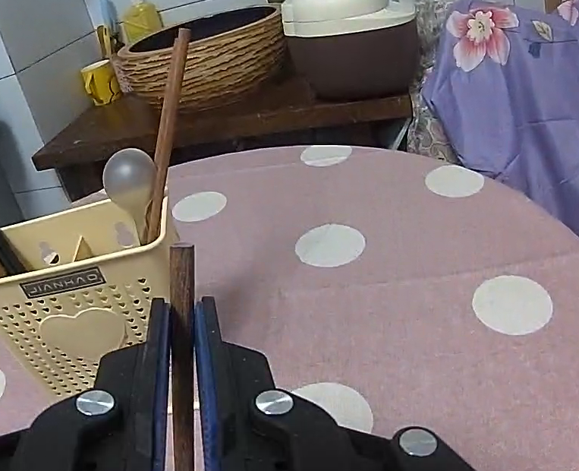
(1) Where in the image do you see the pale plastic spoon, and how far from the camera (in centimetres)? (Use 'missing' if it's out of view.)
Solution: (127,177), 28.1 centimetres
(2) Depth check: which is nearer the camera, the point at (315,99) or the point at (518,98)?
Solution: That would be the point at (518,98).
